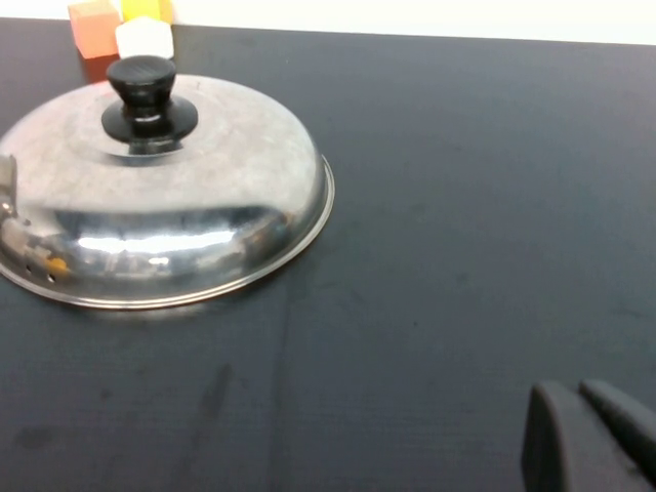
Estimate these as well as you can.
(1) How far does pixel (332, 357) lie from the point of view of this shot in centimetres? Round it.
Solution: 31cm
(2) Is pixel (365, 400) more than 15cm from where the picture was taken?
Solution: yes
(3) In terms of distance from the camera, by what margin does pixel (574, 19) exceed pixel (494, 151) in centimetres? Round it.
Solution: 15cm
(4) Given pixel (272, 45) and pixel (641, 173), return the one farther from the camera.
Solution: pixel (272, 45)
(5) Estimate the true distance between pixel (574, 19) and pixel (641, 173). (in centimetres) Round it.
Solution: 24cm
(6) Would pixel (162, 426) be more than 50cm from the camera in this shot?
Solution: no
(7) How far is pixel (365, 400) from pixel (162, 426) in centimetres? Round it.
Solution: 9cm
